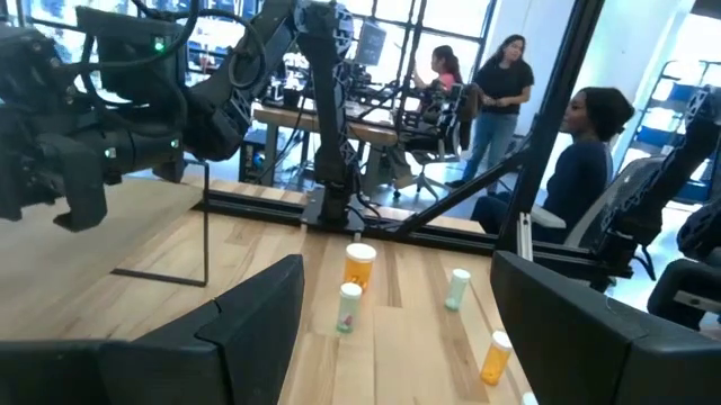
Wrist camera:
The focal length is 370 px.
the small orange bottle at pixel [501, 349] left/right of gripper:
right
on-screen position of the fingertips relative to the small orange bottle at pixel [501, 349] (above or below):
above
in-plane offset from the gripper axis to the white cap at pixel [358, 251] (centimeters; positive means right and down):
-2, 19
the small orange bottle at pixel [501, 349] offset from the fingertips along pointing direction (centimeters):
24
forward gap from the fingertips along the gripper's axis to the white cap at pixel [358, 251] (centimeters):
39
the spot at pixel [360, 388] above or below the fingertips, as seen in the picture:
below
